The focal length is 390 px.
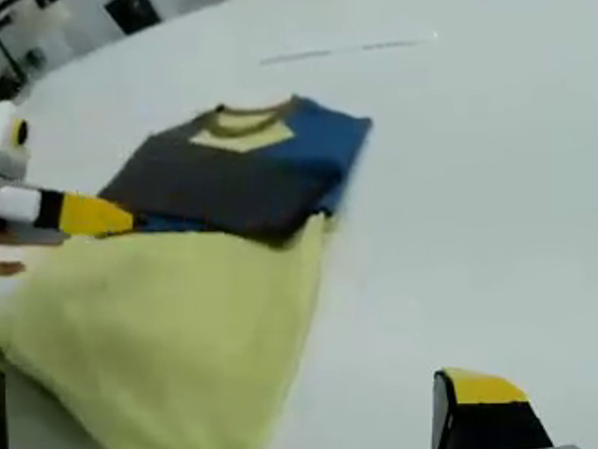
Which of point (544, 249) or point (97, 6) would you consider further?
point (97, 6)

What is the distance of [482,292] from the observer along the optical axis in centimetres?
23.7

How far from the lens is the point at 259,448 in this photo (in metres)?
0.206

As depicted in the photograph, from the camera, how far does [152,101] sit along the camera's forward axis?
2.217ft

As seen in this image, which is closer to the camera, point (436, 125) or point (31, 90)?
point (436, 125)

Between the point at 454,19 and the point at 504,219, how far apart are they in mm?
434

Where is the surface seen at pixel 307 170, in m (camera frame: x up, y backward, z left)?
(0.051, -0.367, -0.008)

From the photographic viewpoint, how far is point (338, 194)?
33.4 centimetres

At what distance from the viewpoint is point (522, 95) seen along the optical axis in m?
0.357

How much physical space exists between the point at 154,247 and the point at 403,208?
0.783 ft

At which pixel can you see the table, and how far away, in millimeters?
[516, 172], 294 millimeters

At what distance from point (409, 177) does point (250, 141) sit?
20.2 cm

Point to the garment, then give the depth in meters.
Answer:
(205, 261), 0.331 meters

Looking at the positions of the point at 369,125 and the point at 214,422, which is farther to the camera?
the point at 369,125

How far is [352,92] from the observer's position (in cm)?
46.1

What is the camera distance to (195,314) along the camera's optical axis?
0.963 feet

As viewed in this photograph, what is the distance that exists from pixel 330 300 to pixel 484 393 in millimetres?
187

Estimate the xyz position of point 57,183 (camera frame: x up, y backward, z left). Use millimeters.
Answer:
(69, -566, 409)

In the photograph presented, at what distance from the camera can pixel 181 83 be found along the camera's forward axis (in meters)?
0.690
